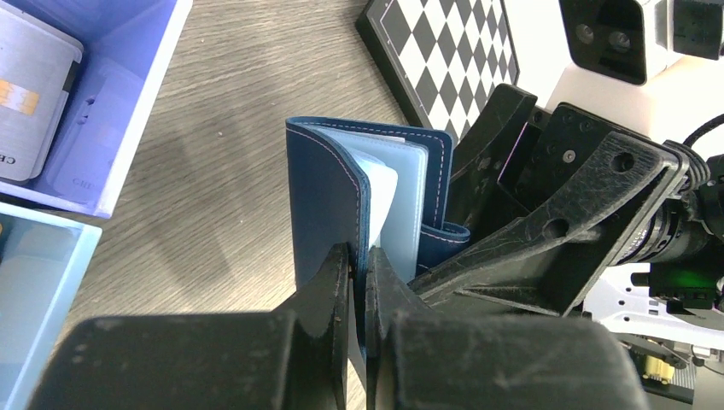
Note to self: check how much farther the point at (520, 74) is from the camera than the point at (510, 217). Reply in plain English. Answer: About 46.4 centimetres.
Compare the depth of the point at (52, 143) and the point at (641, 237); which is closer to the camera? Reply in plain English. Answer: The point at (52, 143), by the look of it.
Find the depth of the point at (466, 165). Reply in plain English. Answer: Around 18.2 centimetres.
